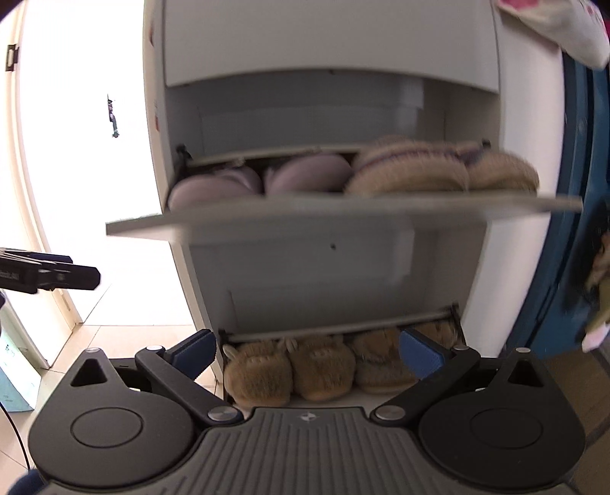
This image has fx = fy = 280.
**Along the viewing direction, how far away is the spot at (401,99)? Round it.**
44 centimeters

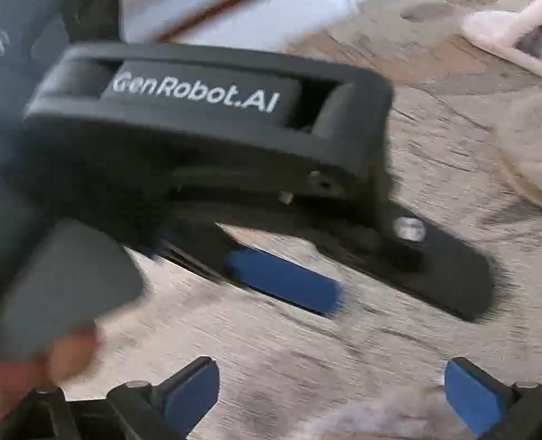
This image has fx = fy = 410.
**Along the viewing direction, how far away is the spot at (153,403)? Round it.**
9 centimeters

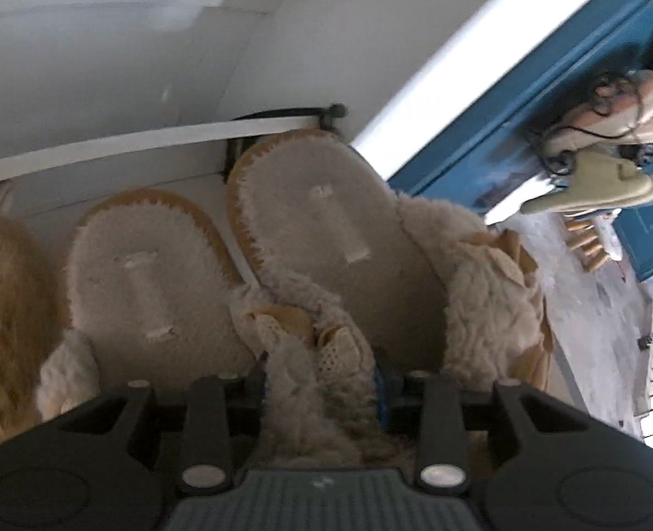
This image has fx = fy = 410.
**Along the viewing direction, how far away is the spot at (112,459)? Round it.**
6 centimeters

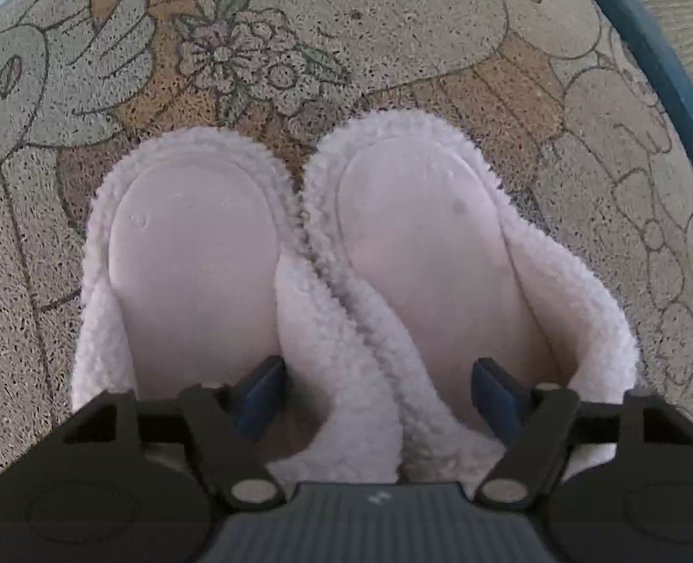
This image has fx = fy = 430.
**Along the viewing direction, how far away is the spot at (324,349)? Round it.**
14 centimeters

